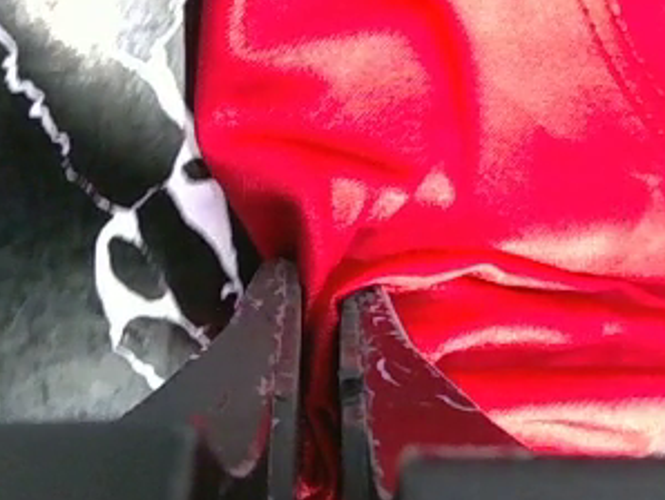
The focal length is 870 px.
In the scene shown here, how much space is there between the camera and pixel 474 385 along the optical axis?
0.094 m

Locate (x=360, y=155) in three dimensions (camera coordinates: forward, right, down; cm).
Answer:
(14.9, 0.5, -1.6)

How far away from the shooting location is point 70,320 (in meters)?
0.141

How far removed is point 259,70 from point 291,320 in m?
0.041

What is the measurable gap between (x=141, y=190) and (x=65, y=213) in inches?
0.48

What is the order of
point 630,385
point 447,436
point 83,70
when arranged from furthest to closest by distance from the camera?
point 630,385, point 83,70, point 447,436

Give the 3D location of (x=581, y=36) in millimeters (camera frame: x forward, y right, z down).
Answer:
(166, 49, -42)

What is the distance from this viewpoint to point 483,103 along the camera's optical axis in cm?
16.1

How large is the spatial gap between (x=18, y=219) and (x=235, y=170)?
34 millimetres

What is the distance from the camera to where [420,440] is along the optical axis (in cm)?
8.0

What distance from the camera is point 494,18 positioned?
0.155 metres

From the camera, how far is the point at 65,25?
12.2cm

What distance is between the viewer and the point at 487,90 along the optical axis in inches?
6.33

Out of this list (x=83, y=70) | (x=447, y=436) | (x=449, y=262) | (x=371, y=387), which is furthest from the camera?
(x=449, y=262)

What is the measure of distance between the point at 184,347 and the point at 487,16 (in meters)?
0.080

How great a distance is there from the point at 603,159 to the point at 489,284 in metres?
0.036

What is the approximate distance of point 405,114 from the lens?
0.150 m

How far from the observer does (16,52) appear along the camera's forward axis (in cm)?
12.0

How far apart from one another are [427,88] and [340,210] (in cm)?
2.7

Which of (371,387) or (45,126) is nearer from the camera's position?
(371,387)

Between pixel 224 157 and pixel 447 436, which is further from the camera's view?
pixel 224 157

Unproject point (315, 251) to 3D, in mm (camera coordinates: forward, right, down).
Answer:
(145, -3, 0)

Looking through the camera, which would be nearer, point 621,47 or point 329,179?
point 329,179
